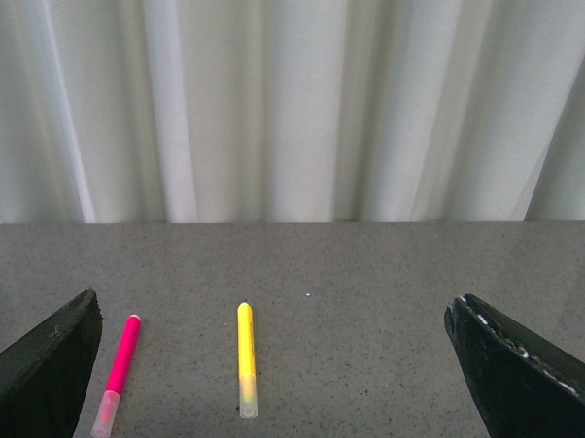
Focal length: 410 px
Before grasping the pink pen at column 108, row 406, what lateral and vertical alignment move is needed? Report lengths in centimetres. Left 12 cm, down 25 cm
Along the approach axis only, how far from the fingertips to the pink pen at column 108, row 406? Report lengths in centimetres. About 14 cm
